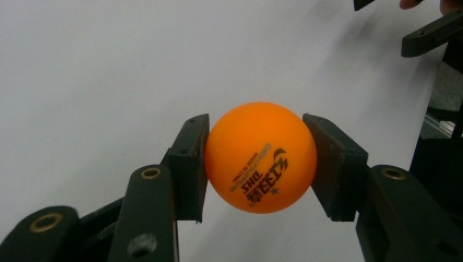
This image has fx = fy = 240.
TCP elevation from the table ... 3.1 inches
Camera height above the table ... 7.0 inches
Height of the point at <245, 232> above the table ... 0.0 inches
